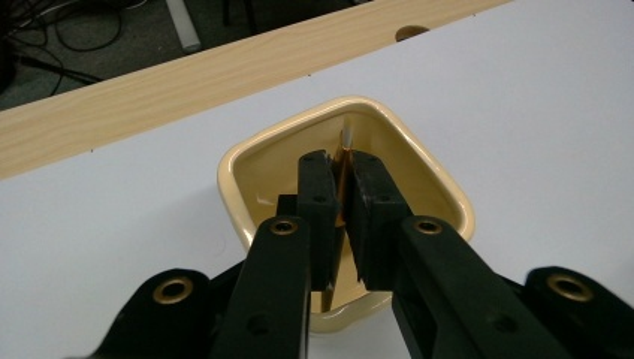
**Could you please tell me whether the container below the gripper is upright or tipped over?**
The container is upright, with its open top facing up.

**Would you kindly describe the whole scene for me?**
A black two-fingered gripper reaches over a glossy pale yellow container on a white surface, with a thin brownish object between its fingertips. A strip of light wood runs along the far side of the white surface. Beyond it, some dark cables lie on a dark floor in the top left corner.

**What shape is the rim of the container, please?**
A square with rounded corners

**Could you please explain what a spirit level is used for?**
A spirit level is used to check whether a surface is perfectly horizontal or vertical.

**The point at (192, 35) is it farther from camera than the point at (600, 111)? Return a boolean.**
true

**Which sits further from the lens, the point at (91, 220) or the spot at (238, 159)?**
the point at (91, 220)

